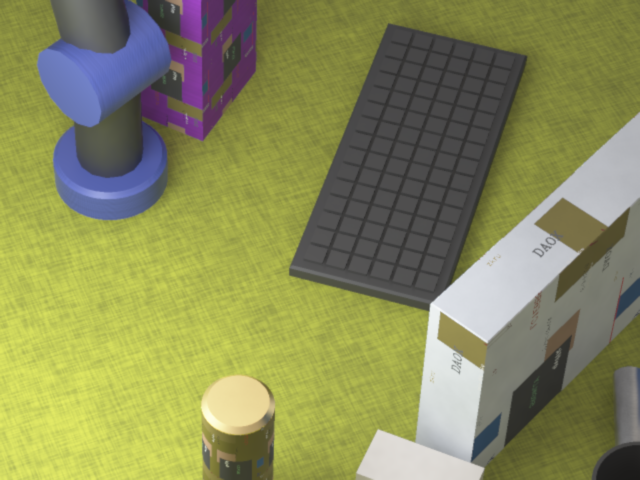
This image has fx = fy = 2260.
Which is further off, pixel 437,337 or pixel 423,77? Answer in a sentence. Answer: Of pixel 437,337 and pixel 423,77, the one farther from the camera is pixel 423,77.
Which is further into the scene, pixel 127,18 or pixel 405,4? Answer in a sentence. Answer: From the camera's viewpoint, the farther of pixel 127,18 and pixel 405,4 is pixel 405,4.
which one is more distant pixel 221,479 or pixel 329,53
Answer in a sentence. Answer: Of the pair pixel 221,479 and pixel 329,53, the one farther out is pixel 329,53.
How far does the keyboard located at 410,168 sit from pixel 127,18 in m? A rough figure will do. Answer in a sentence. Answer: The 3D distance between pixel 127,18 and the keyboard located at 410,168 comes to 0.3 m.
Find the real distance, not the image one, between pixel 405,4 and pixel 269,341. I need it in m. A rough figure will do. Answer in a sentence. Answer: Pixel 405,4 and pixel 269,341 are 0.4 m apart.
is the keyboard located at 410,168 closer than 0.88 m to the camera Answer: no
